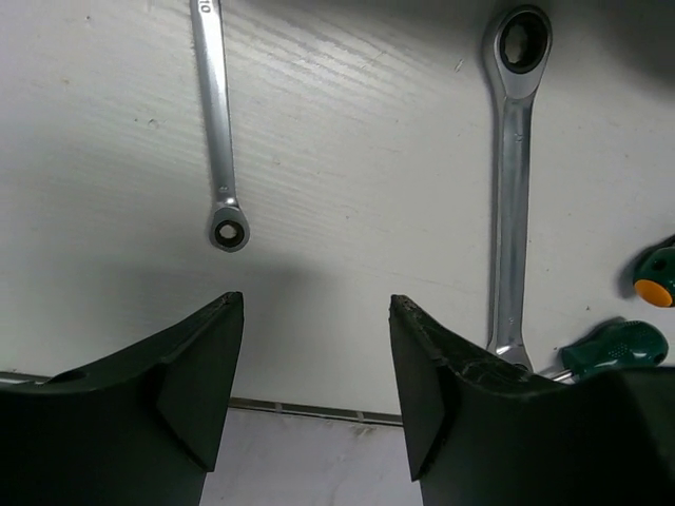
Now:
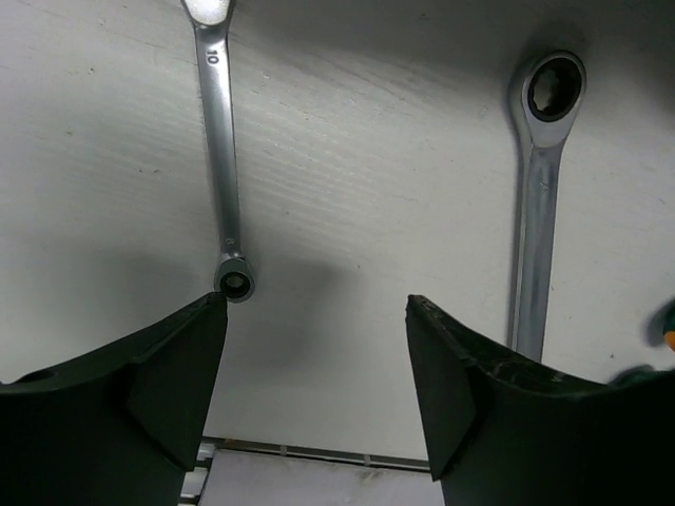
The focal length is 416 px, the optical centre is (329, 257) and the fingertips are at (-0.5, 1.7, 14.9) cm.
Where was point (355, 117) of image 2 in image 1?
[341, 70]
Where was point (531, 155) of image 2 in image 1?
[504, 106]
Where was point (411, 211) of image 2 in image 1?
[396, 162]
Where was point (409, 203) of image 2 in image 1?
[394, 155]
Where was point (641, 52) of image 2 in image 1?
[601, 9]
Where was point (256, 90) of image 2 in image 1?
[247, 41]
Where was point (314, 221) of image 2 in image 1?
[304, 172]
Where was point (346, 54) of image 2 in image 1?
[331, 9]
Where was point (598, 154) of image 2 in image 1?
[566, 108]
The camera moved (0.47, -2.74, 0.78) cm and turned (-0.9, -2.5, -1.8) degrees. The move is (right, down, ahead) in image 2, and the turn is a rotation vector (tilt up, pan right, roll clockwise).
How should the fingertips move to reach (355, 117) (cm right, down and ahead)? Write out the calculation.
In image 1: (341, 70)
Lens distortion: small
Corrected for the turn = (341, 70) rotated by (0.9, 2.5, 1.8) degrees = (365, 62)
Disparity in y = 62 - 117 = -55 px
Pixels from centre = 62 - 257 = -195 px
Depth = (focal length * move down - pixels from centre * move ahead) / disparity = (416 * (-2.74) - (-195) * 0.78) / (-55) = (-1139.84 - (-152.1)) / (-55) = -987.74 / (-55) = 18.0 cm
Right of the camera = (x - centre x) * depth / focal length = (355 - 329) * 18.0 / 416 = 1.1 cm
Down from the camera = (y - centre y) * depth / focal length = (117 - 257) * 18.0 / 416 = -6.1 cm
Offset = (right, down, depth) - fingertips = (1.1, -6.1, 18.0) - (-0.5, 1.7, 14.9) = (1.6, -7.8, 3.1) cm
Is that point where the fingertips would close? no
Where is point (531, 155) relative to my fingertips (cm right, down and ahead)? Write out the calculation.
In image 1: (504, 106)
Lens distortion: small
Corrected for the turn = (504, 106) rotated by (0.9, 2.5, 1.8) degrees = (532, 101)
Disparity in y = 101 - 155 = -54 px
Pixels from centre = 101 - 257 = -156 px
Depth = (focal length * move down - pixels from centre * move ahead) / disparity = (416 * (-2.74) - (-156) * 0.78) / (-54) = (-1139.84 - (-121.68)) / (-54) = -1018.16 / (-54) = 18.9 cm
Right of the camera = (x - centre x) * depth / focal length = (531 - 329) * 18.9 / 416 = 9.2 cm
Down from the camera = (y - centre y) * depth / focal length = (155 - 257) * 18.9 / 416 = -4.6 cm
Offset = (right, down, depth) - fingertips = (9.2, -4.6, 18.9) - (-0.5, 1.7, 14.9) = (9.7, -6.3, 4.0) cm
Is that point where the fingertips would close? no
